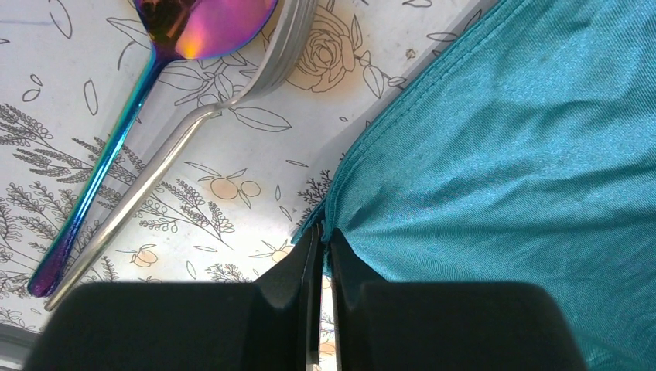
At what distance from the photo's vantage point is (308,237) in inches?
5.01

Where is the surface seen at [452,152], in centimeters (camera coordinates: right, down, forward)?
(4.7, -1.4, 12.7)

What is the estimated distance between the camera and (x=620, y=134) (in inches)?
4.88

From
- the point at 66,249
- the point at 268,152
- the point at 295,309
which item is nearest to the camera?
the point at 295,309

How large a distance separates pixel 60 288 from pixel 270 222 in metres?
0.12

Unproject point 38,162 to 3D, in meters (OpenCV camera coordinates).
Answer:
(-0.113, -0.010, 0.128)

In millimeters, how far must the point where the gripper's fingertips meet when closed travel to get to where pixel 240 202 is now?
39

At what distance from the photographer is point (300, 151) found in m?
0.13

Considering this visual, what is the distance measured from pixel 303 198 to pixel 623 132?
0.12 m

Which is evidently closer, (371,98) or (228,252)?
(371,98)

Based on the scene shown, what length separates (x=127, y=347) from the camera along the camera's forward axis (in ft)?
0.10

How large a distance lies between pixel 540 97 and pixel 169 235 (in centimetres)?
16.2

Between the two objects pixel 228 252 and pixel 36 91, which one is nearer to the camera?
pixel 36 91

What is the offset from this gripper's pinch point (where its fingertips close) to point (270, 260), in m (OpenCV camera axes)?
(-0.027, 0.017, 0.017)

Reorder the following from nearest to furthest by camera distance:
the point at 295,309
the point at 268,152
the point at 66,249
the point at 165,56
1. the point at 295,309
2. the point at 165,56
3. the point at 268,152
4. the point at 66,249

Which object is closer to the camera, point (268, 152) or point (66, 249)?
point (268, 152)

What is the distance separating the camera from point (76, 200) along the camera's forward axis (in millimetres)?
139

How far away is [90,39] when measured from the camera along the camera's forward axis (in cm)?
10.3

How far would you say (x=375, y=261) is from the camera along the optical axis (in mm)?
155

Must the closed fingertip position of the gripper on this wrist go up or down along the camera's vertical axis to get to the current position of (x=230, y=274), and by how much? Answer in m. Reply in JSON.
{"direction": "down", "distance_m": 0.026}

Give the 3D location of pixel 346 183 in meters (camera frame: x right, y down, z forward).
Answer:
(0.007, -0.002, 0.137)

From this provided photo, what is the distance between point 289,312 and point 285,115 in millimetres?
76

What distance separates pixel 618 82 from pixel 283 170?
123 millimetres

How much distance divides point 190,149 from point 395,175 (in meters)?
0.08

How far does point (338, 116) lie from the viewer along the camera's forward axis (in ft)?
0.40

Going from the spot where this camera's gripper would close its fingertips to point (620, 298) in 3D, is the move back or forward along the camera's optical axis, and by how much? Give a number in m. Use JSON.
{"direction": "forward", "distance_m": 0.033}

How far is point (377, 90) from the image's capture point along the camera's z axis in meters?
0.12
